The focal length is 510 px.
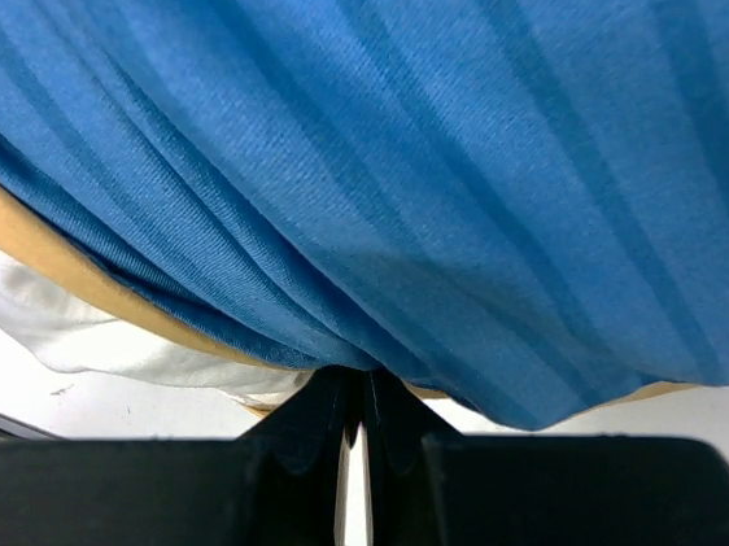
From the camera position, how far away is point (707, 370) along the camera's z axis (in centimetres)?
11.4

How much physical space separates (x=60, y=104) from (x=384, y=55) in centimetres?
5.5

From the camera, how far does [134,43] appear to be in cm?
7.2

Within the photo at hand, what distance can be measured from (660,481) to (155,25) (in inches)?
3.06

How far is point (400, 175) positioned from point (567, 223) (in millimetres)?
32

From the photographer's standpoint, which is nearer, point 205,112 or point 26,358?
point 205,112

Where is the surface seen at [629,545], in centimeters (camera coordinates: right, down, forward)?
(1.5, 1.5, 2.8)

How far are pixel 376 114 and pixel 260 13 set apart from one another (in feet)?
0.070

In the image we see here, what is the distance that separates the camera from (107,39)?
0.073m

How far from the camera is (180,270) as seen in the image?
0.100m

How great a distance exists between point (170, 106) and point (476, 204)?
0.169 ft

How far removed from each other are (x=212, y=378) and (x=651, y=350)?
0.111 metres

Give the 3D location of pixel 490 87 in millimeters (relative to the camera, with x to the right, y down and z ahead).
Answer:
(18, -27, 75)

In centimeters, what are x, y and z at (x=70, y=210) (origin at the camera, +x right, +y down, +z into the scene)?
(-5.7, -1.2, 9.8)

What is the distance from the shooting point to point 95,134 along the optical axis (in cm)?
8.6

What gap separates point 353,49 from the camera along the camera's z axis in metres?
0.072

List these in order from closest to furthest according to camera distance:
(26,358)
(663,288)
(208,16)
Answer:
(208,16), (663,288), (26,358)

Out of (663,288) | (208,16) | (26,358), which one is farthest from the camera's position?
(26,358)

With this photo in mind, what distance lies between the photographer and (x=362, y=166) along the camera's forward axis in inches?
3.22

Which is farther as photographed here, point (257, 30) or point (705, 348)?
point (705, 348)

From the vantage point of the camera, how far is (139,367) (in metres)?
0.135

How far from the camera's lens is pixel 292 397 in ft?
0.325

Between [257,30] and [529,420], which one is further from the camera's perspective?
[529,420]
